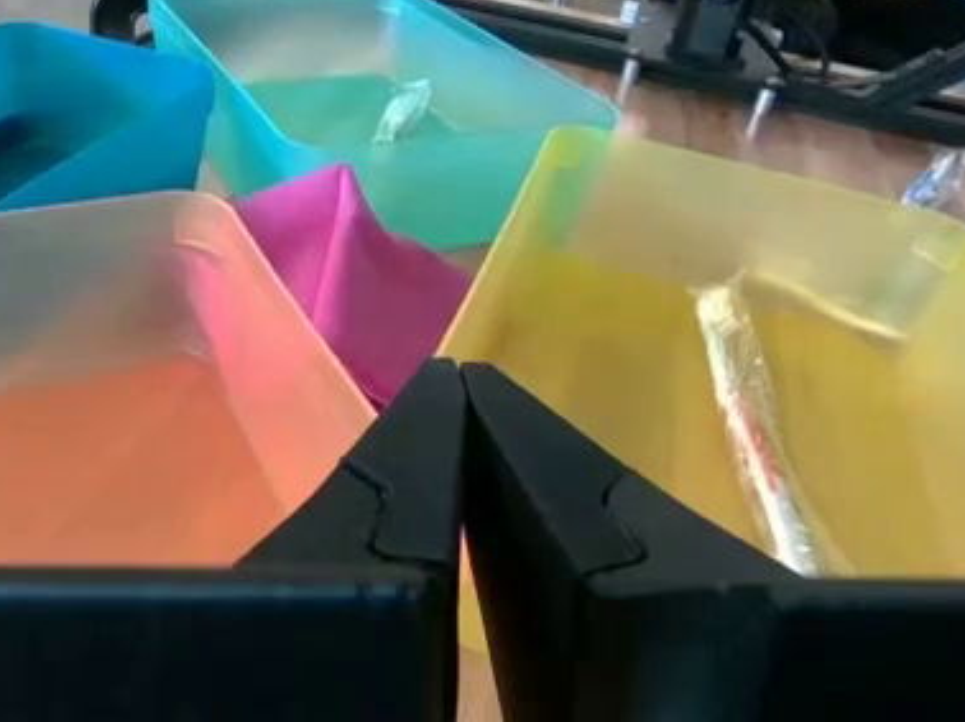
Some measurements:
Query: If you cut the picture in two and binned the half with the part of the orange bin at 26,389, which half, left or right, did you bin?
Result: Left
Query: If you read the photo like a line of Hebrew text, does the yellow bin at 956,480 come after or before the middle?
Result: Before
